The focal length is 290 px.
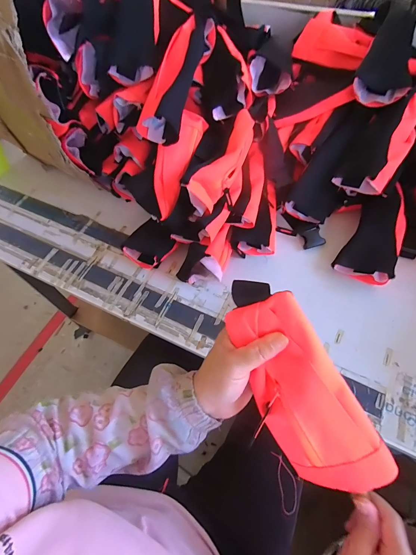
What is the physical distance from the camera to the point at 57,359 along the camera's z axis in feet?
4.124

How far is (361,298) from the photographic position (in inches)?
21.48

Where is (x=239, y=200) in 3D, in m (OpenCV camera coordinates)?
(0.061, -0.150, 0.563)

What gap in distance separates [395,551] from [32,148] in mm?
874

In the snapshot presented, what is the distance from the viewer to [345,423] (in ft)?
0.910

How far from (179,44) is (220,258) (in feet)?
1.260

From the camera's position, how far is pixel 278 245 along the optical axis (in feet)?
2.016

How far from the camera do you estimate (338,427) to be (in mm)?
278

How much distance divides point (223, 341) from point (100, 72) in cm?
57.5

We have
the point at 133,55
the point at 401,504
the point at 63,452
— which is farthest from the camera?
the point at 401,504

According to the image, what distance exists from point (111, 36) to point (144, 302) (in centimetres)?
51.1

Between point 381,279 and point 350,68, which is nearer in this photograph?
point 381,279

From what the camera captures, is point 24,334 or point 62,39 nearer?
point 62,39

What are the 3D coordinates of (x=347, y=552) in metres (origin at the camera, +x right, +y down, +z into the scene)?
(0.141, 0.276, 0.290)

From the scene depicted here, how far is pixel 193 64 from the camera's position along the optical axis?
0.520 meters

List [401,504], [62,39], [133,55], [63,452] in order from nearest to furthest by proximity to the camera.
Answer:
[63,452], [62,39], [133,55], [401,504]

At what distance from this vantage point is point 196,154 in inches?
21.78

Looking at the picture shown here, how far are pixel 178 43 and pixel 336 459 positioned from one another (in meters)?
0.660

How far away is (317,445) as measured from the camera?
0.950 feet

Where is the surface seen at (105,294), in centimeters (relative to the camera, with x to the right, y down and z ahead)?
(-20.5, 3.3, 57.9)

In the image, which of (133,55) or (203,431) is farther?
(133,55)

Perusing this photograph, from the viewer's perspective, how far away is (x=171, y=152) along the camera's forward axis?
0.539 metres

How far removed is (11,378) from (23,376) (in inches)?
2.74
